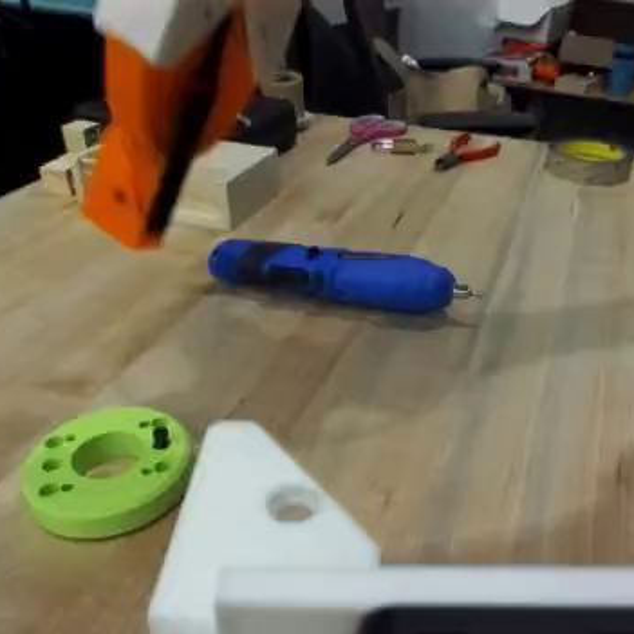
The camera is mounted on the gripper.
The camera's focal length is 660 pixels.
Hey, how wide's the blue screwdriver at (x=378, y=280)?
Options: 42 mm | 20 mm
42 mm
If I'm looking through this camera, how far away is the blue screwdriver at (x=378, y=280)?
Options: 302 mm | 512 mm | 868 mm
512 mm
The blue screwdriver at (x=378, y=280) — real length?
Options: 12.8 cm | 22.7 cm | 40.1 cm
22.7 cm
